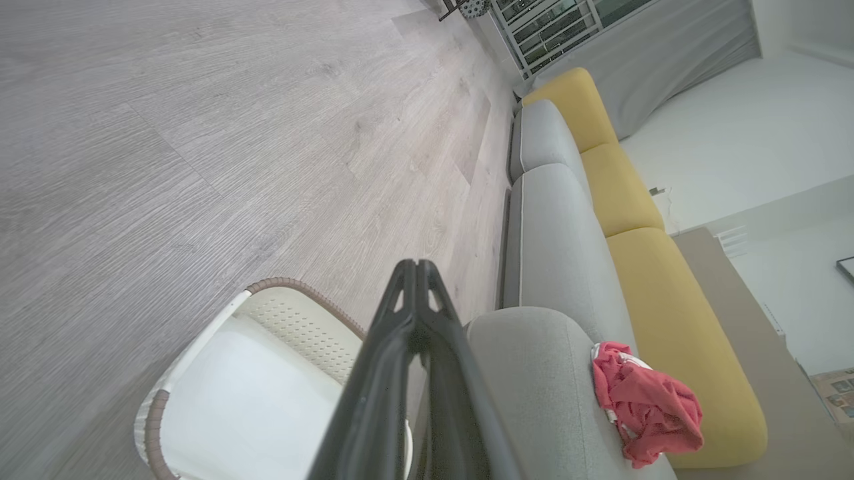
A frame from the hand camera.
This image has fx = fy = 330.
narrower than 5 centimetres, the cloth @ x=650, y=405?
no
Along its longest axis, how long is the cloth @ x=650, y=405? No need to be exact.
21 centimetres
